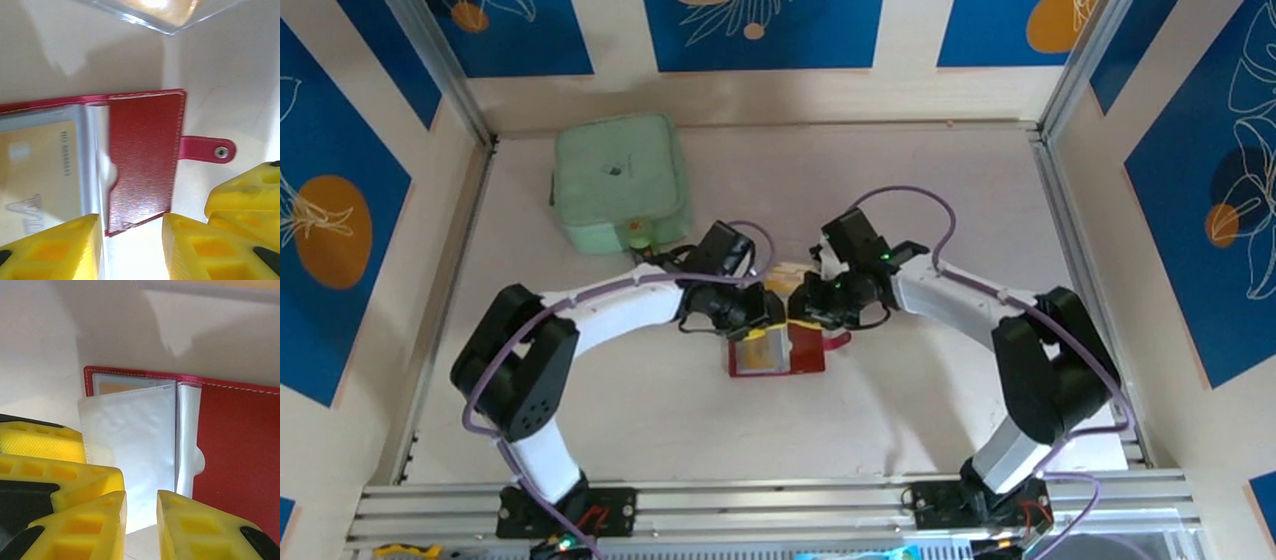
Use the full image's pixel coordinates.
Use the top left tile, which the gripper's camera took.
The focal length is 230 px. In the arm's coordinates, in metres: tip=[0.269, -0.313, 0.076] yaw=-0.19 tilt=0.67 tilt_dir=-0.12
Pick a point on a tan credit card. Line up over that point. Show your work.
Tan credit card: pixel (17, 181)
Going straight down, the gripper lands at: (80, 178)
Gap right in the picture ≈ -0.031 m
Gap up in the picture ≈ 0.010 m
Picture right, in the arm's axes = (cos(yaw), sin(yaw)) = (cos(-0.19), sin(-0.19)) = (0.982, -0.189)
Picture up, in the arm's axes = (-sin(yaw), cos(yaw)) = (0.189, 0.982)
Move = gap right · picture right + gap up · picture up = -0.031 · (0.982, -0.189) + 0.010 · (0.189, 0.982) = (-0.029, 0.016) m
Goal = tip + move = (0.269, -0.313) + (-0.029, 0.016) = (0.240, -0.297) m
Distance to move = √((-0.029)² + 0.016²) = 0.033 m
Lined up already (within 0.02 m)? 0.033 ≥ 0.02, so no
